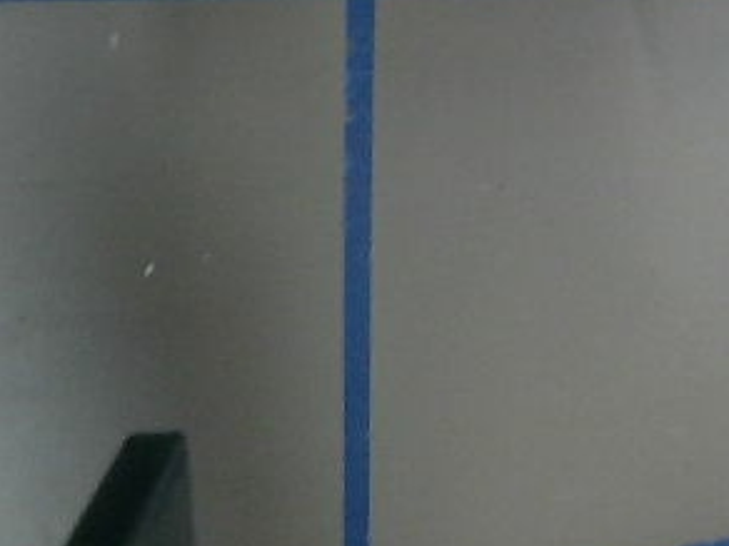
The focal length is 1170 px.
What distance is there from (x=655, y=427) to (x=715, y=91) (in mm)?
133

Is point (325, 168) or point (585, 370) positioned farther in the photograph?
point (585, 370)

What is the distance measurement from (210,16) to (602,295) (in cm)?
17.6

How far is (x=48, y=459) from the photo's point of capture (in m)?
0.39

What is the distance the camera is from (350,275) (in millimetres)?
398

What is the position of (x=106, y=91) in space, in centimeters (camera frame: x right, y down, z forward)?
(-7.8, -5.5, 35.7)

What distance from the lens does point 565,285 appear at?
0.42 meters

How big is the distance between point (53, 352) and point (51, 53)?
95 mm

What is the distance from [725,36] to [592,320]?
11.5cm

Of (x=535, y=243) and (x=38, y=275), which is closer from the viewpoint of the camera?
(x=38, y=275)

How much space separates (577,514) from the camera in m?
0.46

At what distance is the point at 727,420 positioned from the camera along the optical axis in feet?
1.52

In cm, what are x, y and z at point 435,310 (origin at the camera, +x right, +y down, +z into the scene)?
(2.5, 1.3, 41.1)

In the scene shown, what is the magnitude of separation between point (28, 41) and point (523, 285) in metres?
0.19

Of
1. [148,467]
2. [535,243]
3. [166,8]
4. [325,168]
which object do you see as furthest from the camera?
[535,243]

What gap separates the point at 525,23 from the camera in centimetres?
38.7

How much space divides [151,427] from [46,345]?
45 millimetres

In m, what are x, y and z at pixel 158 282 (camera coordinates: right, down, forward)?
(-0.065, 0.003, 0.381)

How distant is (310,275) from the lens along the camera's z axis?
15.52 inches

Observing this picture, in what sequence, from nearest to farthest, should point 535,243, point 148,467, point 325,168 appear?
point 148,467 → point 325,168 → point 535,243

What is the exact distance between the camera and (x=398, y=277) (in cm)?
40.3

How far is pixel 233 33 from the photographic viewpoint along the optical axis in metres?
0.36

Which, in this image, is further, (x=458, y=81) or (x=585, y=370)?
(x=585, y=370)
